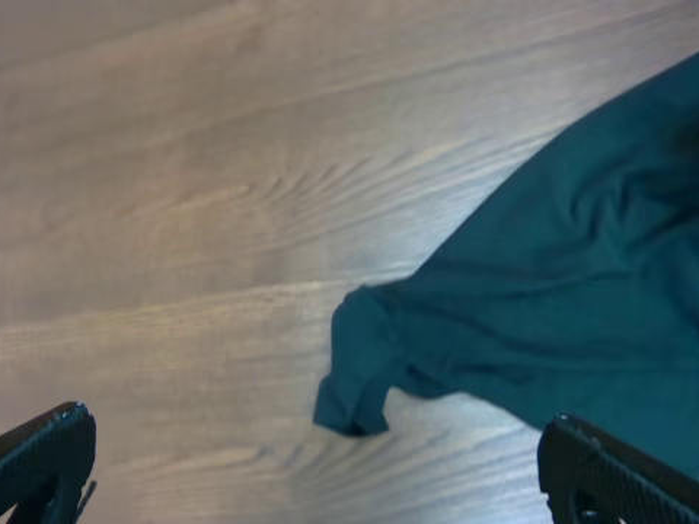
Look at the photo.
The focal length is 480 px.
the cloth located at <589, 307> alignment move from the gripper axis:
Right 9.5 in, down 5.8 in
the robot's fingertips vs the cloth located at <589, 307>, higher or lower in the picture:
Lower
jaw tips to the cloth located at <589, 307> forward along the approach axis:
11.4 in
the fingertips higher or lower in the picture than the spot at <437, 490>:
Higher
